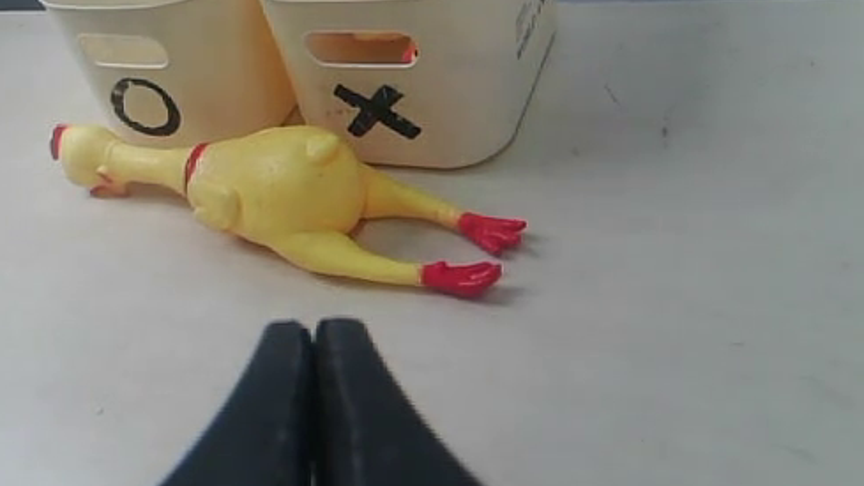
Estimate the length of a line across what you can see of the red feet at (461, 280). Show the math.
Real span ≈ 4.4 cm
Opposite edges: (421, 280), (497, 280)
Span in pixels = 497 − 421 = 76 px
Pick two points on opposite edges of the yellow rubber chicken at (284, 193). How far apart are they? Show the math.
Real span ≈ 8.2 cm
Opposite edges: (266, 246), (308, 126)
Span in pixels = √((308 − 266)² + (246 − 126)²) = 127 px
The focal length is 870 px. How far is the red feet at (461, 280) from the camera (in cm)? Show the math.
Depth = focal length × real span / span in pixels = 870 × 4.4 / 76 = 50.4 cm
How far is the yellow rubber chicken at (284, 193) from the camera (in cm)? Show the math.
Depth = focal length × real span / span in pixels = 870 × 8.2 / 127 = 56.2 cm
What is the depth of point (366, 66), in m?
0.562
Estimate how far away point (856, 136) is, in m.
0.540
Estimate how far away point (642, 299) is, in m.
0.478
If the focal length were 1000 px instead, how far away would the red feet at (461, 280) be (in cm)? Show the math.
Depth = focal length × real span / span in pixels = 1000 × 4.4 / 76 = 57.9 cm
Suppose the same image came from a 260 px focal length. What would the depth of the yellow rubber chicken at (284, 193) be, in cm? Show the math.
Depth = focal length × real span / span in pixels = 260 × 8.2 / 127 = 16.8 cm
